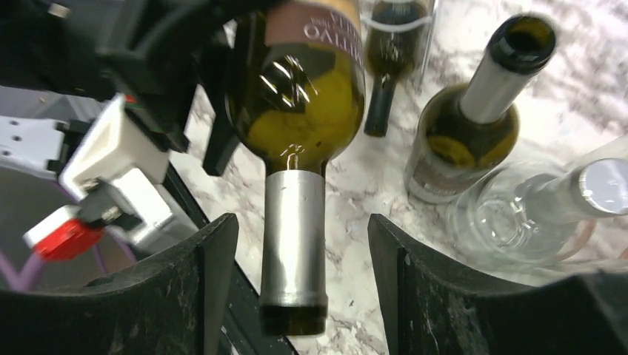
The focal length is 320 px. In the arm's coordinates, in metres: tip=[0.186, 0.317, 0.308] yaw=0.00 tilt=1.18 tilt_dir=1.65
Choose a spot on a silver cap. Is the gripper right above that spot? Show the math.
Silver cap: pixel (598, 188)
Going straight down, the gripper lands at: (304, 220)
Gap right in the image ≈ 0.157 m
Gap up in the image ≈ 0.021 m
Image right, in the arm's axes = (cos(yaw), sin(yaw)) = (cos(0.00), sin(0.00)) = (1.000, 0.000)
Image up, in the arm's axes = (-sin(yaw), cos(yaw)) = (0.000, 1.000)
Move = gap right × image right + gap up × image up = 0.157 × (1.000, 0.000) + 0.021 × (0.000, 1.000) = (0.157, 0.021) m
New position = tip + move = (0.186, 0.317) + (0.157, 0.021) = (0.343, 0.338) m
Length of the move = √(0.157² + 0.021²) = 0.158 m
Lined up (within 0.02 m)? 0.158 ≥ 0.02, so no
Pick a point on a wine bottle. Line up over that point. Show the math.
Wine bottle: pixel (393, 55)
Going straight down, the gripper lands at: (304, 220)
Gap right in the image ≈ 0.066 m
Gap up in the image ≈ 0.243 m
Image right, in the arm's axes = (cos(yaw), sin(yaw)) = (cos(0.00), sin(0.00)) = (1.000, 0.000)
Image up, in the arm's axes = (-sin(yaw), cos(yaw)) = (0.000, 1.000)
Move = gap right × image right + gap up × image up = 0.066 × (1.000, 0.000) + 0.243 × (0.000, 1.000) = (0.066, 0.243) m
New position = tip + move = (0.186, 0.317) + (0.066, 0.243) = (0.252, 0.560) m
Length of the move = √(0.066² + 0.243²) = 0.252 m
Lined up before the move (within 0.02 m)? 0.252 ≥ 0.02, so no
